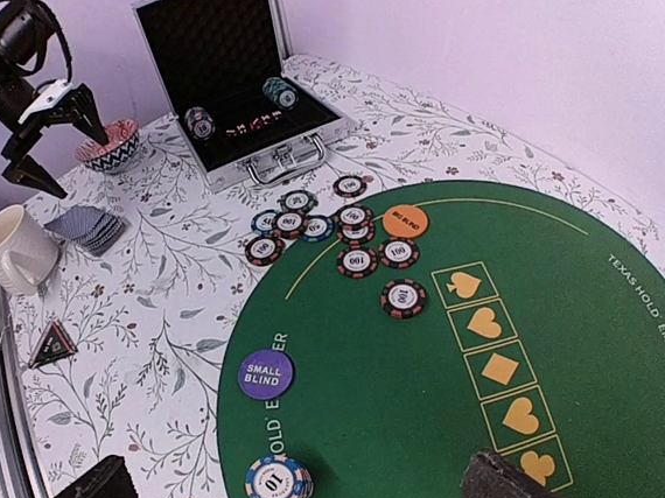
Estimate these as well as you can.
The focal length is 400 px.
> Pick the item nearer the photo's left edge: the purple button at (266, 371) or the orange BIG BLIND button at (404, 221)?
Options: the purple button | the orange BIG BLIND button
the purple button
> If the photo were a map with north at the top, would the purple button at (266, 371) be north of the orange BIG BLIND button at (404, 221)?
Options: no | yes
no
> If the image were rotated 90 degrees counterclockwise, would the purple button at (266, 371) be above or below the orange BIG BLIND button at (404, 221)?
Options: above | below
below
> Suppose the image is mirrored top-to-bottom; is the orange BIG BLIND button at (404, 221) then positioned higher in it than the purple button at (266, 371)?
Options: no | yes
no
